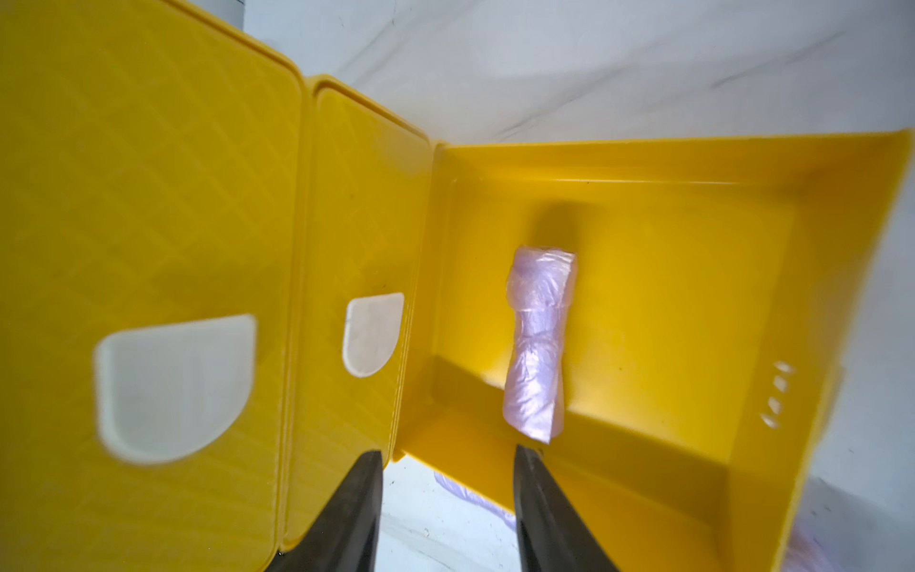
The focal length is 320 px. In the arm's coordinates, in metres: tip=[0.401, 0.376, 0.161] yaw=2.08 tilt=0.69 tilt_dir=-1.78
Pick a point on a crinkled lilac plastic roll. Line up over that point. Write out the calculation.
Crinkled lilac plastic roll: pixel (544, 269)
Where the gripper would land: (548, 375)
Error right in the image ≈ -0.002 m
Error up in the image ≈ 0.057 m
Image right, in the arm's axes = (cos(yaw), sin(yaw)) = (cos(2.08), sin(2.08)) = (-0.487, 0.873)
Image up, in the arm's axes = (-sin(yaw), cos(yaw)) = (-0.873, -0.487)
Move = error right × image right + error up × image up = -0.002 × (-0.487, 0.873) + 0.057 × (-0.873, -0.487) = (-0.049, -0.030) m
New position = tip + move = (0.401, 0.376) + (-0.049, -0.030) = (0.352, 0.346) m
Length of the move = √((-0.049)² + (-0.030)²) = 0.057 m
Already lined up (within 0.02 m)? 0.057 ≥ 0.02, so no
